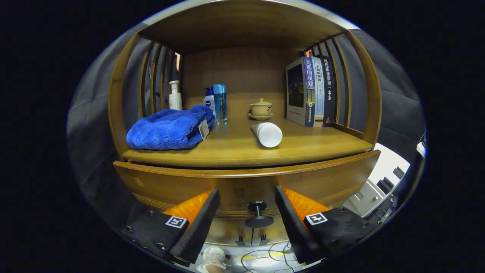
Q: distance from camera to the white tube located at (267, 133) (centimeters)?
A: 17.9 cm
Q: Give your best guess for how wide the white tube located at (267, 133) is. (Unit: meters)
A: 0.038 m
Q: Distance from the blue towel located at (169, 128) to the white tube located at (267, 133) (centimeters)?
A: 15.2 cm
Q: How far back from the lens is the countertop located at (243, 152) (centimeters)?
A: 17.9 cm
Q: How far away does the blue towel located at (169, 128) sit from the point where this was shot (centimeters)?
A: 16.7 cm
